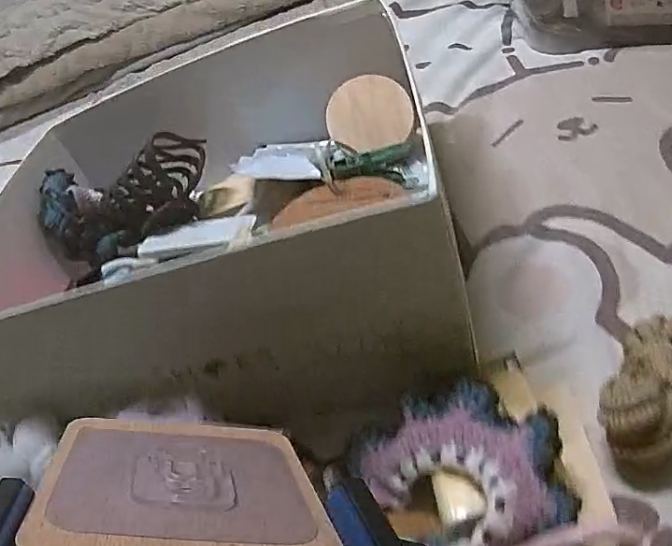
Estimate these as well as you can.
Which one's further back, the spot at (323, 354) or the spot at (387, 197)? The spot at (387, 197)
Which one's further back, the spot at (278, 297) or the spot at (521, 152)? The spot at (521, 152)
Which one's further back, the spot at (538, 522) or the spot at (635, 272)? The spot at (635, 272)
